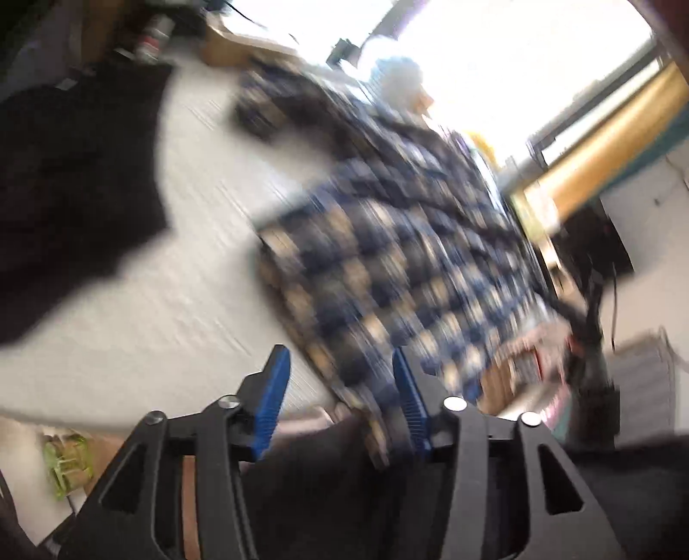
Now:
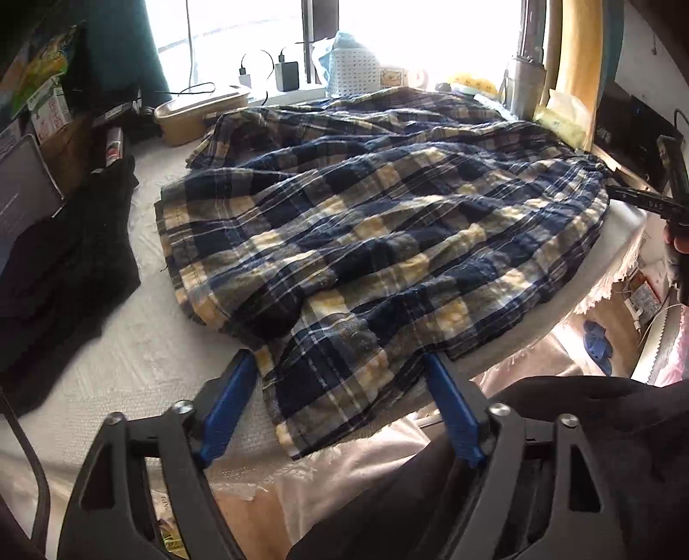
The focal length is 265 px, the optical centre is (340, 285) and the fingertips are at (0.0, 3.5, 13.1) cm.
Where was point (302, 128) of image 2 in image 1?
[356, 132]
